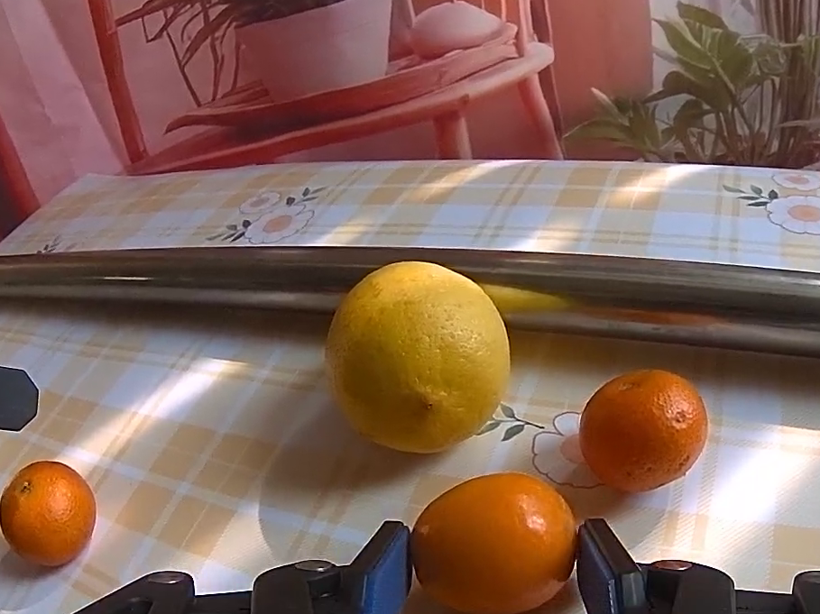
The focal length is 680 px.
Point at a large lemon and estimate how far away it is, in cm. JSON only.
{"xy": [417, 346], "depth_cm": 18.2}
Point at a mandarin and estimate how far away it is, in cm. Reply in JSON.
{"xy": [46, 505], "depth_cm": 18.6}
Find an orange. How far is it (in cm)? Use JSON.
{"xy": [492, 545], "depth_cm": 13.3}
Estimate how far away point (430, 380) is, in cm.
18.1
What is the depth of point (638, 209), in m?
0.299
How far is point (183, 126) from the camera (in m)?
0.559
